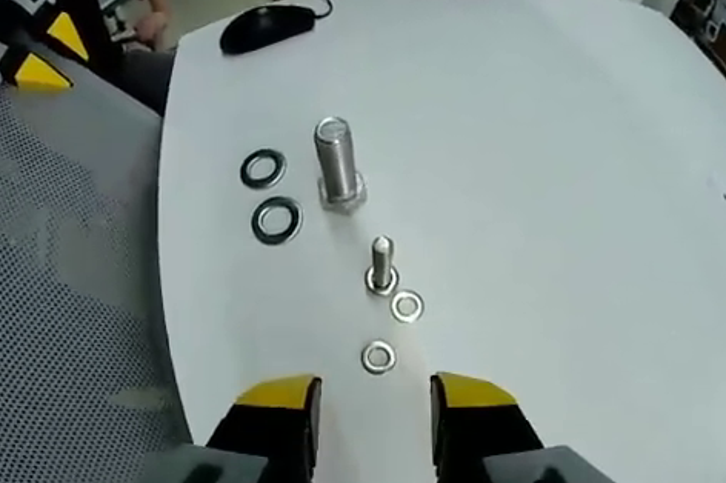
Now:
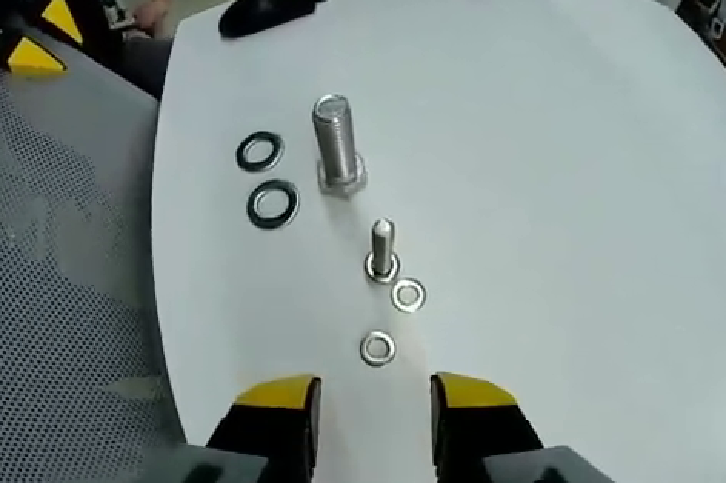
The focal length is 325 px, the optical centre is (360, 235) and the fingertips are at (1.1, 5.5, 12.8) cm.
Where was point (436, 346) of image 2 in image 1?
[434, 355]
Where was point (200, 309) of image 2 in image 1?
[206, 320]
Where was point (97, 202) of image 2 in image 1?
[102, 213]
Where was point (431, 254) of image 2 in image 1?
[428, 267]
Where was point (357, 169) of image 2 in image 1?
[357, 187]
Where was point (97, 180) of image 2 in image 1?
[100, 191]
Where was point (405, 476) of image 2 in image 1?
[404, 477]
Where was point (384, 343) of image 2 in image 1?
[384, 352]
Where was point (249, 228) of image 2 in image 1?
[254, 243]
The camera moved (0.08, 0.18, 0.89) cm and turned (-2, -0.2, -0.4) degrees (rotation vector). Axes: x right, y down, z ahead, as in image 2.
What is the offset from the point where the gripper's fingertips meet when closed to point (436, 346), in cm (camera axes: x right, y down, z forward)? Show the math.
Match in image 1: (434, 355)
Lens distortion: small
Corrected for the turn = (434, 355) rotated by (2, 0.2, 0.4) degrees = (433, 343)
Disparity in x = 433 - 436 = -3 px, too small to triangulate
Depth by eye: about 16.6 cm
Right of the camera: about 4.1 cm
Down from the camera: about 6.1 cm
Offset = (right, down, depth) - fingertips = (4.1, 6.1, 16.6) - (1.1, 5.5, 12.8) = (3.0, 0.6, 3.8) cm
Between the fingers? no
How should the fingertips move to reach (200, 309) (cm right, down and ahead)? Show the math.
Match in image 1: (206, 320)
Lens distortion: too large to triangulate
Depth by eye: about 17.8 cm
Right of the camera: about -9.8 cm
Down from the camera: about 4.6 cm
Offset = (right, down, depth) - fingertips = (-9.8, 4.6, 17.8) - (1.1, 5.5, 12.8) = (-10.9, -0.9, 5.0) cm
Between the fingers? no
